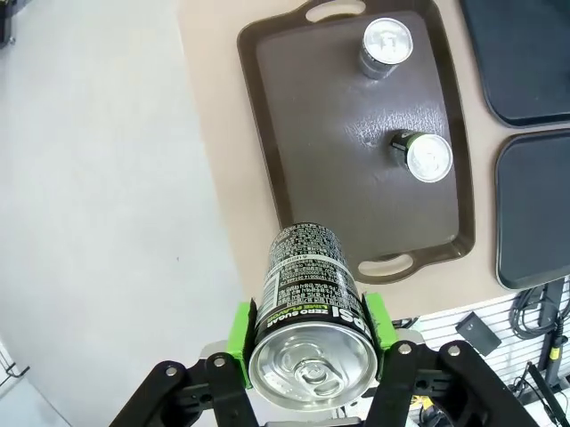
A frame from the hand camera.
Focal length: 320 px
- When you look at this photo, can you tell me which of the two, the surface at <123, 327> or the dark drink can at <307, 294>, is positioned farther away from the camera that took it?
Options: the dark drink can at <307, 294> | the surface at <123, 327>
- the surface at <123, 327>
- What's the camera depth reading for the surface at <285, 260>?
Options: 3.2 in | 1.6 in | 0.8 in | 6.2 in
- 6.2 in
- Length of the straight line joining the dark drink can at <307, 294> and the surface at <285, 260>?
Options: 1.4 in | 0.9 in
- 1.4 in
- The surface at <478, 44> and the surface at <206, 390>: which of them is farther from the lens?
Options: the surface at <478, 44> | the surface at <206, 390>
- the surface at <478, 44>
